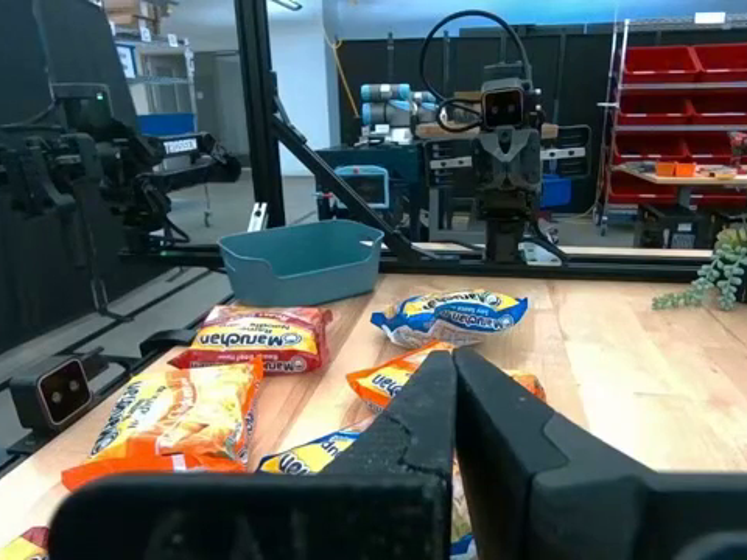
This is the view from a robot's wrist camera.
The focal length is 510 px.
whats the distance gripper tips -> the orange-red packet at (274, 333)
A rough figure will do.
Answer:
16 inches
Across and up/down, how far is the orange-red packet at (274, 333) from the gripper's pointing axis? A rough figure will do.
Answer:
5 inches to the left, 6 inches down
